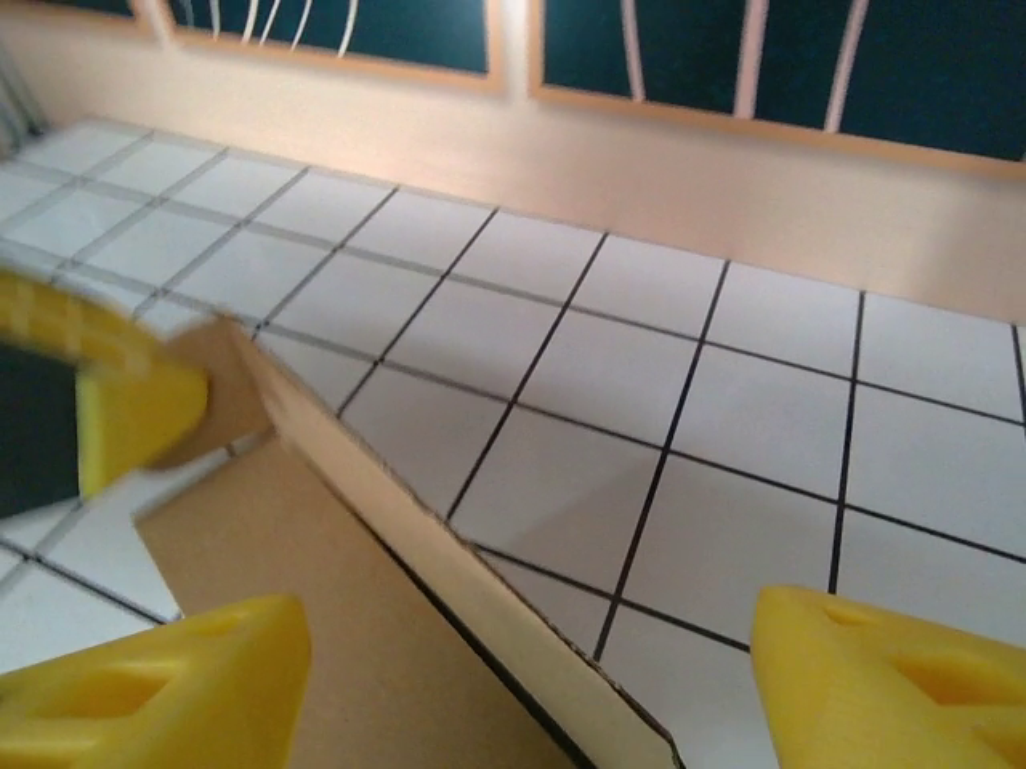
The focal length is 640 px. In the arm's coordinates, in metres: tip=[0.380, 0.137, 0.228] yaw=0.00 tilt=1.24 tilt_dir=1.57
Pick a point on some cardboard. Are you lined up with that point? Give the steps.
Cardboard: pixel (440, 672)
Spot straight below the gripper: (526, 754)
Error right in the picture ≈ -0.021 m
Error up in the picture ≈ 0.017 m
Picture right, in the arm's axes = (cos(yaw), sin(yaw)) = (cos(0.00), sin(0.00)) = (1.000, 0.000)
Picture up, in the arm's axes = (-sin(yaw), cos(yaw)) = (0.000, 1.000)
Move = error right * picture right + error up * picture up = -0.021 * (1.000, 0.000) + 0.017 * (0.000, 1.000) = (-0.021, 0.017) m
New position = tip + move = (0.380, 0.137) + (-0.021, 0.017) = (0.359, 0.154) m
Distance to move = sqrt((-0.021)^2 + 0.017^2) = 0.027 m
Lined up (within 0.02 m)? 0.027 >= 0.02, so no
